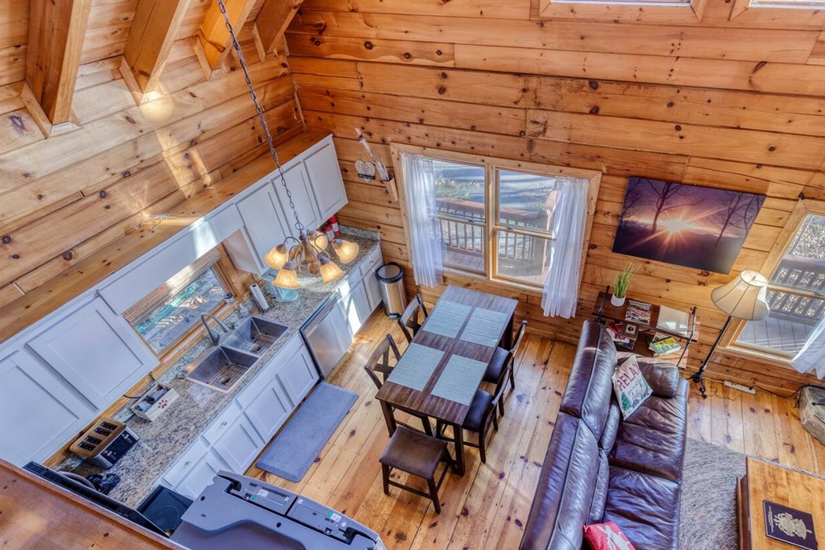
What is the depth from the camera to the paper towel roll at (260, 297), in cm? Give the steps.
Edges: (251, 283), (266, 311)
Actual size across the view ≈ 27.2 cm
Size in pixels = √((266 − 251)² + (311 − 283)²) = 32 px
Focal length ≈ 420 px
Depth = focal length × actual size ÷ size in pixels = 420 × 27.2 ÷ 32 = 357.0 cm
